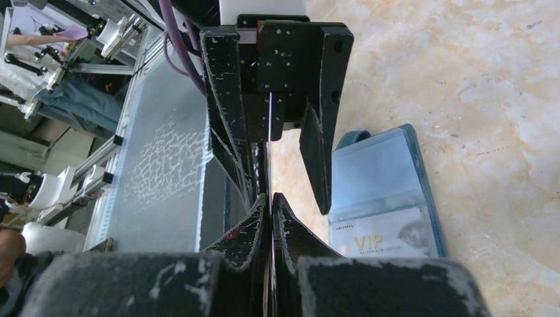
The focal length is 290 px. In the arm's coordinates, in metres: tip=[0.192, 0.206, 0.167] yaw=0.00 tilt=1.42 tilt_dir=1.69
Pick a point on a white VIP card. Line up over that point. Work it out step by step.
White VIP card: at (391, 234)
Going straight down, the gripper lands at: (375, 247)
Offset right in the image ≈ 0.016 m
Offset up in the image ≈ 0.009 m
Image right, in the arm's axes = (cos(yaw), sin(yaw)) = (cos(0.00), sin(0.00)) = (1.000, 0.000)
Image up, in the arm's axes = (-sin(yaw), cos(yaw)) = (0.000, 1.000)
Move = offset right × image right + offset up × image up = 0.016 × (1.000, 0.000) + 0.009 × (0.000, 1.000) = (0.016, 0.009) m
Goal = tip + move = (0.192, 0.206) + (0.016, 0.009) = (0.208, 0.215) m
Length of the move = √(0.016² + 0.009²) = 0.018 m
Lined up before moving (within 0.02 m)? 0.018 < 0.02, so yes
